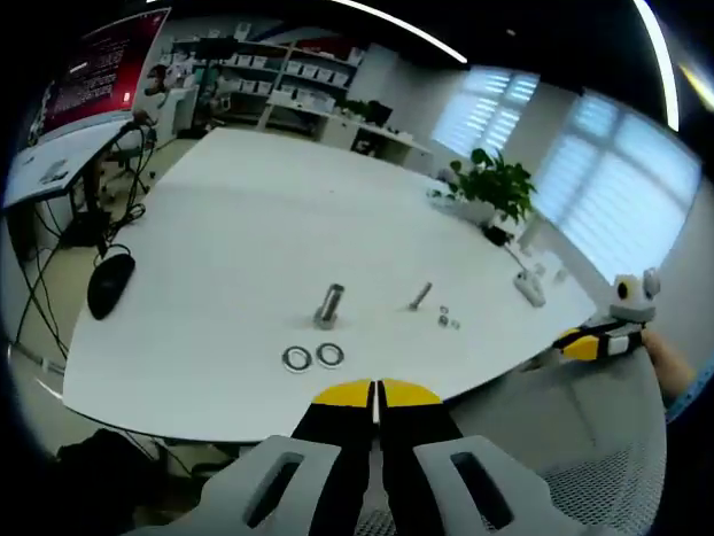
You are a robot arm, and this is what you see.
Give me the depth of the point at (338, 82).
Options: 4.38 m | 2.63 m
4.38 m
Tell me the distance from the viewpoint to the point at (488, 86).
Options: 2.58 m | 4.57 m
2.58 m
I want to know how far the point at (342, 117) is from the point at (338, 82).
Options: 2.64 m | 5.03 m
2.64 m
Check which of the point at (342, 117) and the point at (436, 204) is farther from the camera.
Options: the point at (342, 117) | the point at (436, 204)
the point at (342, 117)
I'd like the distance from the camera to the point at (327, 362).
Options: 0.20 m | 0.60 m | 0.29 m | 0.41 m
0.29 m
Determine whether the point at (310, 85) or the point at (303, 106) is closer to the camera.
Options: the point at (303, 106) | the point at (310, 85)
the point at (303, 106)
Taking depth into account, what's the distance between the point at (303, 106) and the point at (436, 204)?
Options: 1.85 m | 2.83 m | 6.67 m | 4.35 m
2.83 m
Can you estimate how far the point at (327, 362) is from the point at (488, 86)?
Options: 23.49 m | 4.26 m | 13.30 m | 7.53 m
4.26 m
